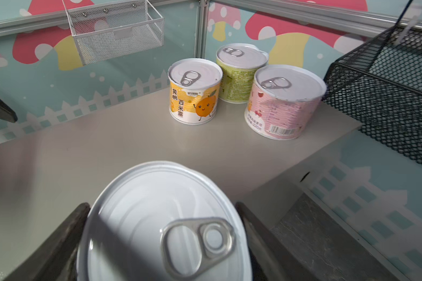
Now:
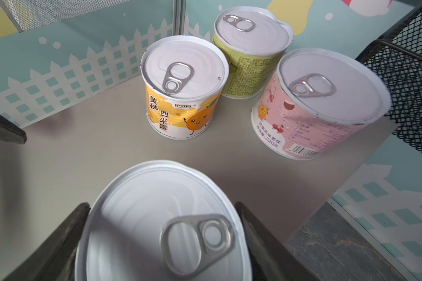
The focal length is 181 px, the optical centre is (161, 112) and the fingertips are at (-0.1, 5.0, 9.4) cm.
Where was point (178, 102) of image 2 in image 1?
[189, 90]
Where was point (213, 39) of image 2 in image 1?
[216, 61]
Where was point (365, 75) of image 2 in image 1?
[312, 77]
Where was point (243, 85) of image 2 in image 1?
[237, 92]
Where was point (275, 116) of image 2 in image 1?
[255, 105]
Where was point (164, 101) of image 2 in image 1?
[181, 91]
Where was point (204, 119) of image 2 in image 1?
[208, 108]
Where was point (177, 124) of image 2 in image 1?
[189, 110]
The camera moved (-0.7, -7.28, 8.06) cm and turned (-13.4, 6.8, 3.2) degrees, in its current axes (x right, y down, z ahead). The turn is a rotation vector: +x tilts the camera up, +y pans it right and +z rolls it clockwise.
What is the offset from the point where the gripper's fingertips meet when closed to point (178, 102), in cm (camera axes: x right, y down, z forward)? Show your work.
In image 1: (189, 90)
Lens distortion: small
With the camera's turn undone = (189, 90) rotated by (13.4, -6.8, -3.2) degrees = (166, 44)
Parallax in y = 44 - 102 = -58 px
Pixels from centre = 44 - 112 = -68 px
Depth = (focal length · move down - pixels from centre · move ahead) / parallax = (181 · (-7.28) - (-68) · 8.06) / (-58) = (-1317.68 - (-548.08)) / (-58) = -769.6 / (-58) = 13.3 cm
Right of the camera = (x - centre x) · depth / focal length = (178 - 161) · 13.3 / 181 = 1.2 cm
Down from the camera = (y - centre y) · depth / focal length = (102 - 112) · 13.3 / 181 = -0.7 cm
Offset = (right, down, depth) - fingertips = (1.2, -0.7, 13.3) - (-0.1, 5.0, 9.4) = (1.3, -5.7, 3.9) cm
Is that point where the fingertips would close? no
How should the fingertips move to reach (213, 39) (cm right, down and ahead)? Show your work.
In image 1: (216, 61)
Lens distortion: small
With the camera's turn undone = (216, 61) rotated by (13.4, -6.8, -3.2) degrees = (193, 11)
Parallax in y = 11 - 39 = -28 px
Pixels from centre = 11 - 112 = -101 px
Depth = (focal length · move down - pixels from centre · move ahead) / parallax = (181 · (-7.28) - (-101) · 8.06) / (-28) = (-1317.68 - (-814.06)) / (-28) = -503.62 / (-28) = 18.0 cm
Right of the camera ≈ 5.2 cm
Down from the camera ≈ -6.9 cm
Offset = (right, down, depth) - fingertips = (5.2, -6.9, 18.0) - (-0.1, 5.0, 9.4) = (5.3, -11.9, 8.6) cm
Is that point where the fingertips would close? no
